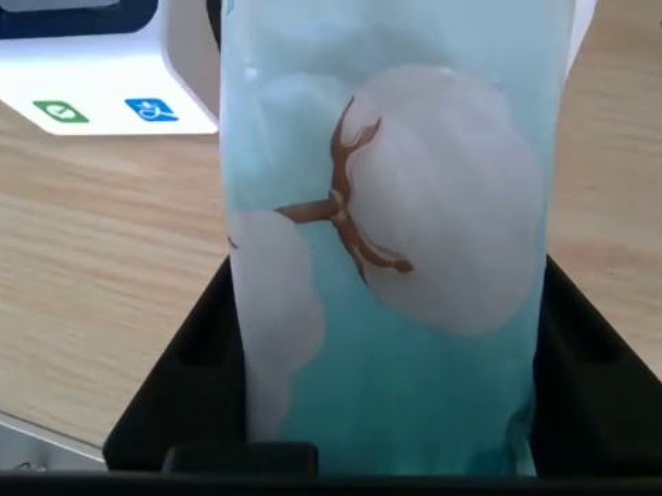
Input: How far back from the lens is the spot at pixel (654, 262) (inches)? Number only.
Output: 6.4
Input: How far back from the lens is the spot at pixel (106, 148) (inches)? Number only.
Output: 8.9
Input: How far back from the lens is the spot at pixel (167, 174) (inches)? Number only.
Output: 8.5
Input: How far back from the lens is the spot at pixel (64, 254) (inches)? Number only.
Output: 8.7
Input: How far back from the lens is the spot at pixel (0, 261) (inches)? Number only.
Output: 8.9
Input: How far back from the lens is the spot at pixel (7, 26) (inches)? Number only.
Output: 7.0
